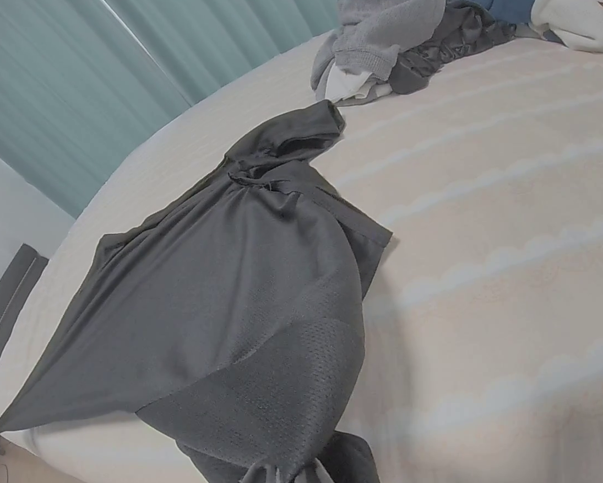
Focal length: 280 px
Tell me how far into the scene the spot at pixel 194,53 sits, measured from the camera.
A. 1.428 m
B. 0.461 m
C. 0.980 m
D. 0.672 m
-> A
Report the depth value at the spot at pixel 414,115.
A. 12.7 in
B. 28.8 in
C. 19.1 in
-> A
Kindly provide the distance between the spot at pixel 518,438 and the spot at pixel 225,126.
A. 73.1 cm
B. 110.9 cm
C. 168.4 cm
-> A
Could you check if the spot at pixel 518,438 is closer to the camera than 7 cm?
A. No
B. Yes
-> A
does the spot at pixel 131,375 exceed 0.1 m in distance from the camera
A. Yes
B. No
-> A
